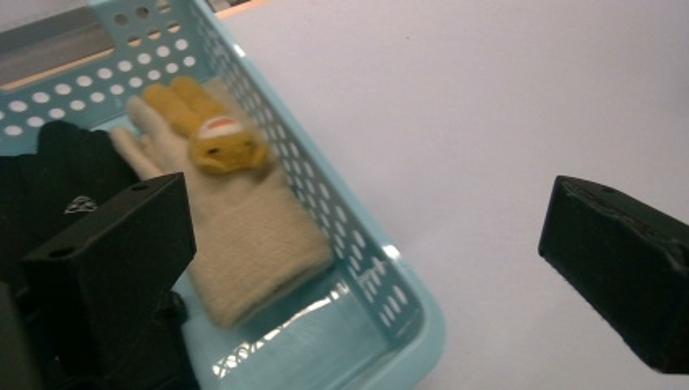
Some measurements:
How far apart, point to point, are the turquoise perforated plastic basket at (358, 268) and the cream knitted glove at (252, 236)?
About 58 millimetres, straight-line.
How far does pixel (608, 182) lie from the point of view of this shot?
It's roughly 256 millimetres from the lens.
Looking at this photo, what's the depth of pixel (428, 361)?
Maybe 136 millimetres.
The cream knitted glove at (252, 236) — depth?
Depth: 185 millimetres.
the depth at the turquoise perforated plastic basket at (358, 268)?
Somewhere near 185 millimetres.
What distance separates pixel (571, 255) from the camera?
It's about 80 millimetres away.
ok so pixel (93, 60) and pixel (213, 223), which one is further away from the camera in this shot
The more distant is pixel (93, 60).
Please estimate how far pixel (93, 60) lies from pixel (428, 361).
I'd say 292 millimetres.
